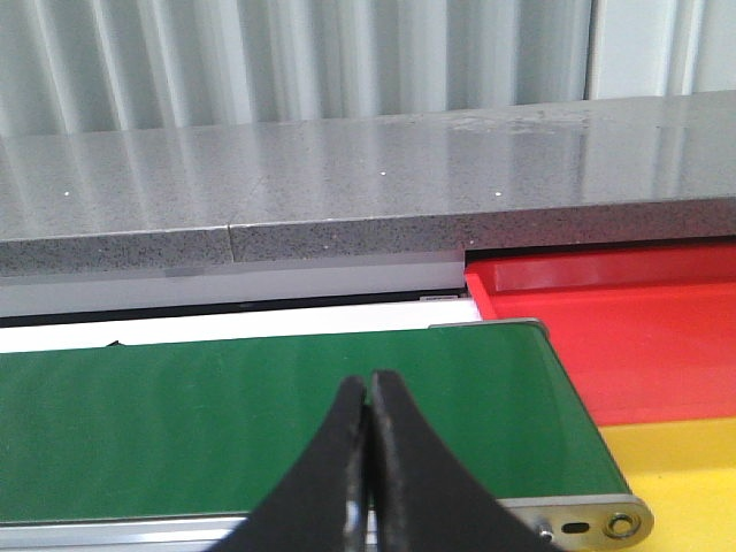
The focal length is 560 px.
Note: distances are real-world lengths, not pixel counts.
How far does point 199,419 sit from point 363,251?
10.35 inches

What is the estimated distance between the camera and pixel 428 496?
0.232ft

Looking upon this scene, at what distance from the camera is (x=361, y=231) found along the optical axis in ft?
1.739

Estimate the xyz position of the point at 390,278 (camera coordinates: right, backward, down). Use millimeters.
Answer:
(26, -569, 16)

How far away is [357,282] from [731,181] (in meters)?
0.380

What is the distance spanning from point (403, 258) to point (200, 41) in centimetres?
75.3

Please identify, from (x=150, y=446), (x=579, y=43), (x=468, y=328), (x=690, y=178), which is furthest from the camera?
(x=579, y=43)

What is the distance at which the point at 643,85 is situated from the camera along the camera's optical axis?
3.525 feet

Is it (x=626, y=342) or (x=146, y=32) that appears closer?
(x=626, y=342)

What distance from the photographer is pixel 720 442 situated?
0.341m

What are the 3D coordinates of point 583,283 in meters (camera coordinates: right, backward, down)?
(0.216, -0.560, 0.020)

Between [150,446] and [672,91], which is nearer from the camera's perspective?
[150,446]

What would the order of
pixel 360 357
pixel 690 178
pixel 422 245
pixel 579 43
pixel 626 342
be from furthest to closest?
1. pixel 579 43
2. pixel 690 178
3. pixel 422 245
4. pixel 626 342
5. pixel 360 357

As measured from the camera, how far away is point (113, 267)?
543 millimetres

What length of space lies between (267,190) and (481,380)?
1.260 feet

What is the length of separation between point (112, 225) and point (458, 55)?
769 millimetres

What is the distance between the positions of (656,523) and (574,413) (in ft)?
0.268

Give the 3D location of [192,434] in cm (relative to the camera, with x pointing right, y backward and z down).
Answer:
(-9.1, -30.0, 9.0)

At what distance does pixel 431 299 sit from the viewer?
57.6 centimetres

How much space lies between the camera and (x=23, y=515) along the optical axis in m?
0.257

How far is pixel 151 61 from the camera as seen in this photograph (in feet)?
3.546

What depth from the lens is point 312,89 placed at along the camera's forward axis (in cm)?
109.3

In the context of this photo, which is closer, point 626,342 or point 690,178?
point 626,342
